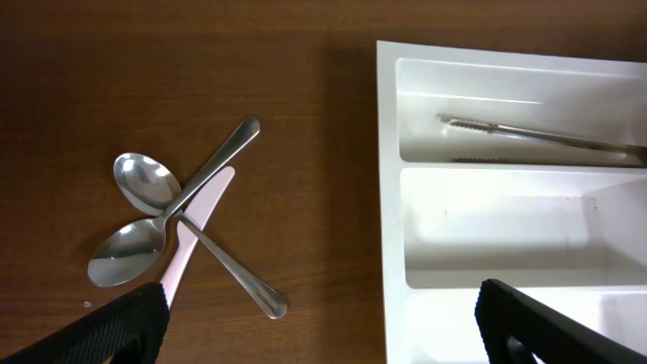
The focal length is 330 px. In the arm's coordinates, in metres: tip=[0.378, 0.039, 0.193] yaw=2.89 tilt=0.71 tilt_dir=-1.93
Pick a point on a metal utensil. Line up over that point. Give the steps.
Metal utensil: pixel (131, 249)
Where the gripper would land: (301, 276)
Error right in the image ~ -0.141 m
Error up in the image ~ 0.021 m
Image right, in the arm's axes = (cos(yaw), sin(yaw)) = (cos(2.89), sin(2.89)) = (-0.969, 0.249)
Image up, in the arm's axes = (-sin(yaw), cos(yaw)) = (-0.249, -0.969)
Move = error right * image right + error up * image up = -0.141 * (-0.969, 0.249) + 0.021 * (-0.249, -0.969) = (0.131, -0.055) m
Goal = tip + move = (0.378, 0.039) + (0.131, -0.055) = (0.509, -0.016) m
Length of the move = sqrt(0.131**2 + (-0.055)**2) = 0.142 m
Lined up before the move (within 0.02 m)? 0.142 >= 0.02, so no
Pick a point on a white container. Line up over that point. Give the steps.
White container: pixel (538, 226)
Where the gripper would land: (301, 276)
Error right in the image ~ 0.235 m
Error up in the image ~ 0.048 m
Image right, in the arm's axes = (cos(yaw), sin(yaw)) = (cos(2.89), sin(2.89)) = (-0.969, 0.249)
Image up, in the arm's axes = (-sin(yaw), cos(yaw)) = (-0.249, -0.969)
Move = error right * image right + error up * image up = 0.235 * (-0.969, 0.249) + 0.048 * (-0.249, -0.969) = (-0.240, 0.012) m
Goal = tip + move = (0.378, 0.039) + (-0.240, 0.012) = (0.138, 0.051) m
Length of the move = sqrt((-0.240)**2 + 0.012**2) = 0.240 m
Lined up before the move (within 0.02 m)? 0.240 >= 0.02, so no
